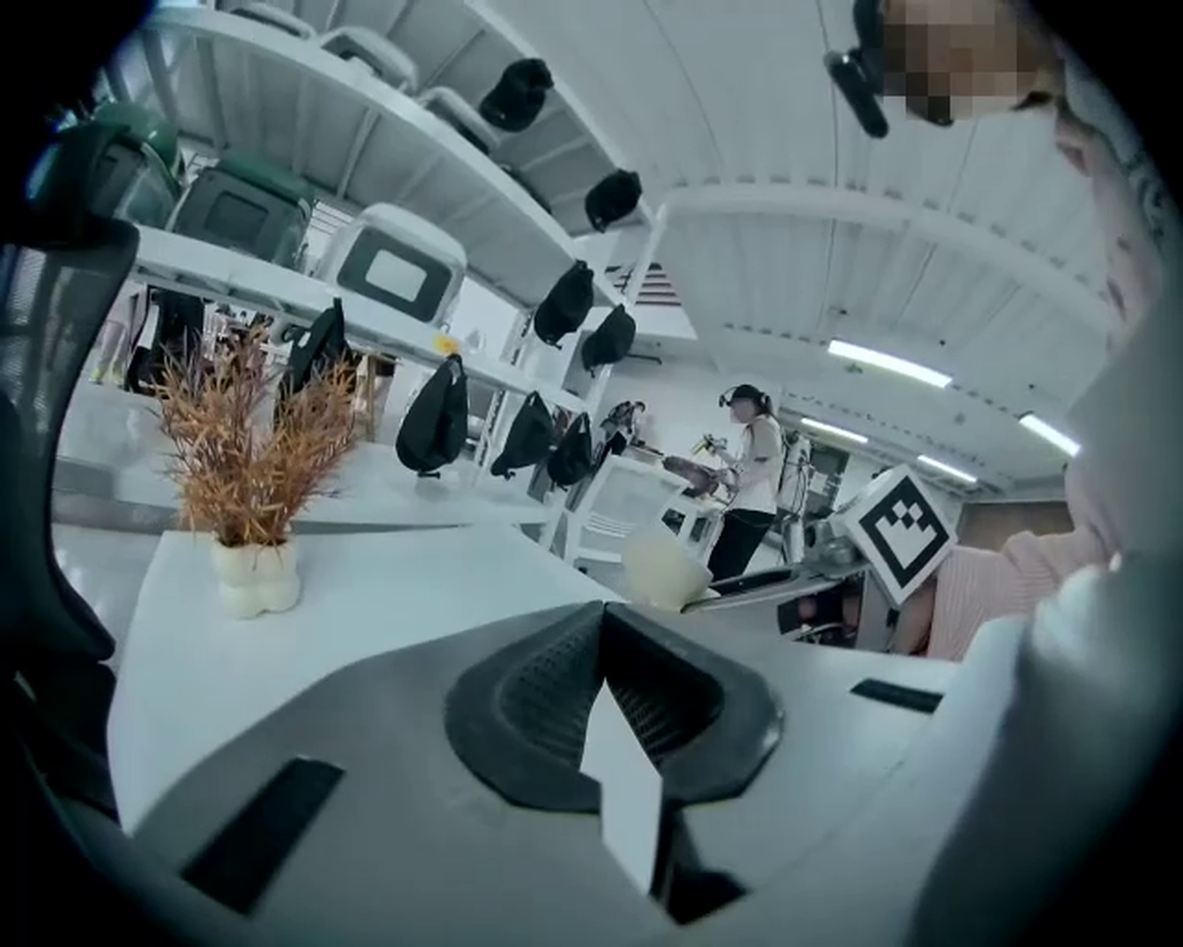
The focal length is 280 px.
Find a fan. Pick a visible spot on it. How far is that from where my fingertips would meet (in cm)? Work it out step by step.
Where the fingertips would meet: pixel (614, 598), depth ≈ 11.0 cm
Fan: pixel (662, 566), depth ≈ 18.1 cm
Forward = object depth - fingertip depth = 18.1 - 11.0 = 7.1 cm
Right of the fingertips ≈ 3.8 cm
Down from the fingertips ≈ 1.3 cm
Straight-line distance = √(forward² + right² + down²) = √(7.1² + 3.8² + 1.3²) = 8.2 cm
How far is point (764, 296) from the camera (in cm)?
224.6
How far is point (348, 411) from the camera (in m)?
0.230
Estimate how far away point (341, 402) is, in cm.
22.1
